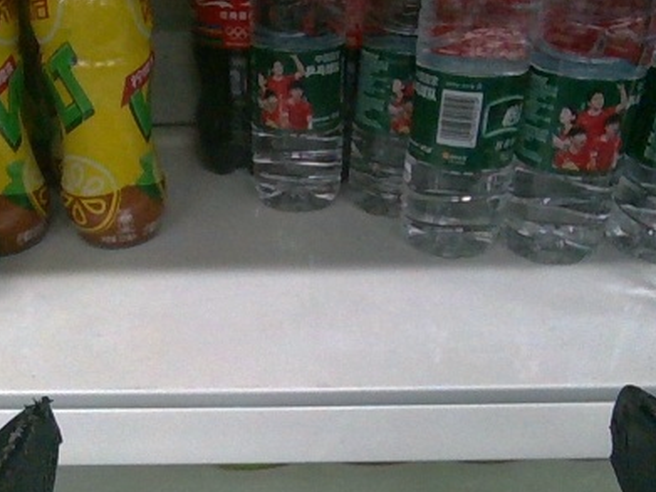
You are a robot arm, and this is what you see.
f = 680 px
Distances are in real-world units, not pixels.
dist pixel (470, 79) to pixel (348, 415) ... 7.7 inches
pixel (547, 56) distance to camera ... 15.1 inches
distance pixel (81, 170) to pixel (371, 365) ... 8.2 inches
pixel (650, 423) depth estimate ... 3.7 inches
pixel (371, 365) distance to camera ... 13.3 inches
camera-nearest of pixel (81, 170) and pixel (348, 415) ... pixel (348, 415)
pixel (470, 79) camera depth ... 15.0 inches
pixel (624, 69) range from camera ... 14.7 inches
